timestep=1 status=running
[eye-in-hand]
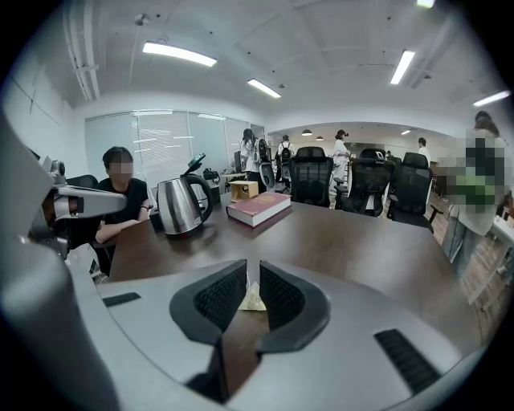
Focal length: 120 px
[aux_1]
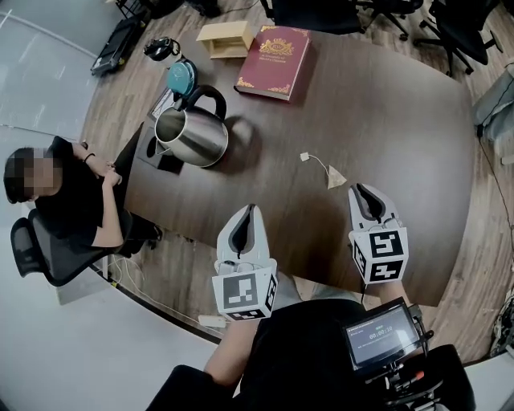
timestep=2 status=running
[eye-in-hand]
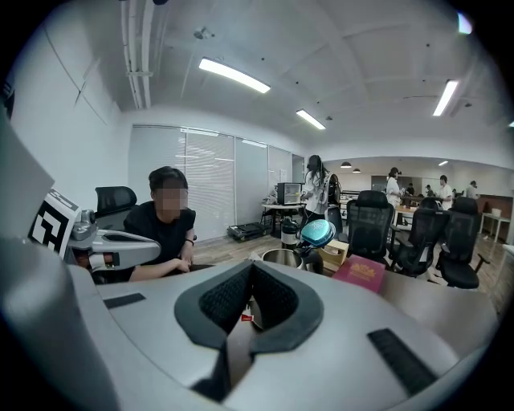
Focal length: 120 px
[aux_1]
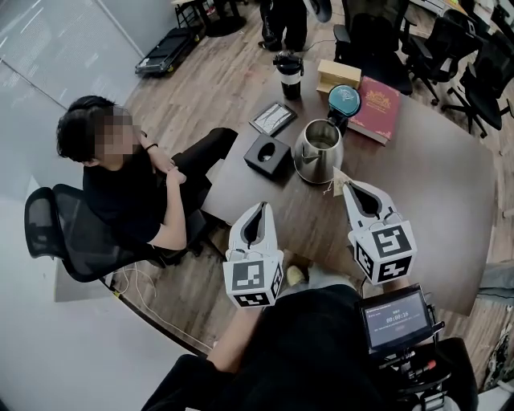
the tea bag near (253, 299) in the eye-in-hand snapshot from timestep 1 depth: 0.18 m.
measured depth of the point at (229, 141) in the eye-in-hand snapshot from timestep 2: 2.66 m.
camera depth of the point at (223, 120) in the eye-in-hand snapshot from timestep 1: 3.03 m.
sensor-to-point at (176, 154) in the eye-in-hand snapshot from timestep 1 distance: 2.31 m.
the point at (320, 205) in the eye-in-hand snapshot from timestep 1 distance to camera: 1.32 m.
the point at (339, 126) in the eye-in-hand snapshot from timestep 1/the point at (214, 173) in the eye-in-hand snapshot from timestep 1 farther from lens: The point at (339, 126) in the eye-in-hand snapshot from timestep 1.
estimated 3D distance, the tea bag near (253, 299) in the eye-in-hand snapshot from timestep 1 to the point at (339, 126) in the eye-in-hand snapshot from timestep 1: 5.07 m.
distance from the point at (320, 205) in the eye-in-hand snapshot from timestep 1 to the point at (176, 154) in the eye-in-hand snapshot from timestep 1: 2.92 m.
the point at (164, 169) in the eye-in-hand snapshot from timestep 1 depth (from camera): 2.19 m.
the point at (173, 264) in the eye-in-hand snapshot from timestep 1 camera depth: 0.27 m.
